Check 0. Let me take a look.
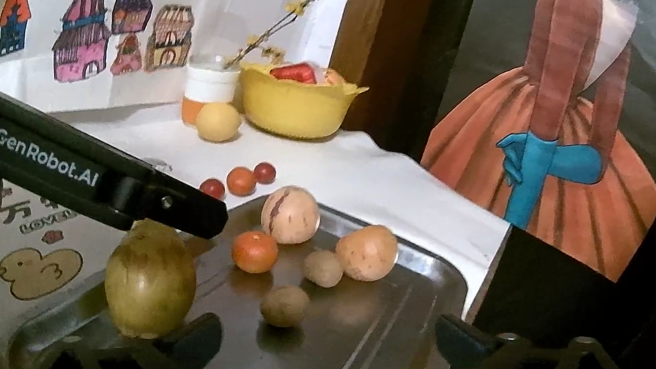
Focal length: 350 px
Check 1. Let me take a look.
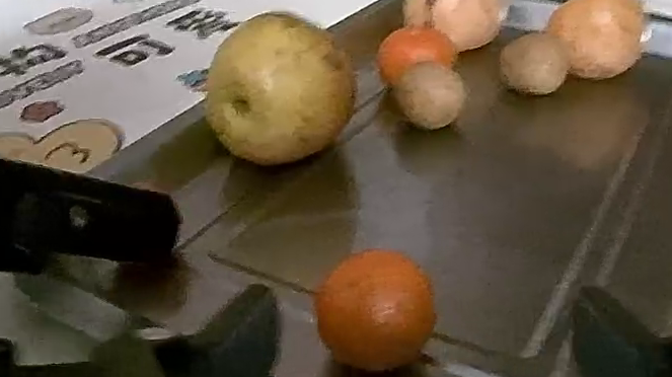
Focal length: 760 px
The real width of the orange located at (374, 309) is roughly 29 mm.
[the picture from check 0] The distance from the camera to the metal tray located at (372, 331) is 227 mm.
